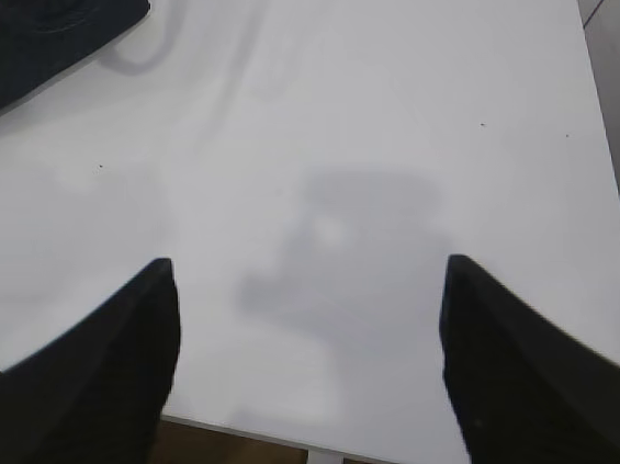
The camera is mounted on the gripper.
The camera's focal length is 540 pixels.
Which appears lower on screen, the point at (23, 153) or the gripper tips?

the gripper tips

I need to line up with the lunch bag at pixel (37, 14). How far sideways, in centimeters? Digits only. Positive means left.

17.0

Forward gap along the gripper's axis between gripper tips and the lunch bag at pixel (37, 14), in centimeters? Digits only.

27.0

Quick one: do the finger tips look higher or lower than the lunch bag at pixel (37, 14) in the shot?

lower

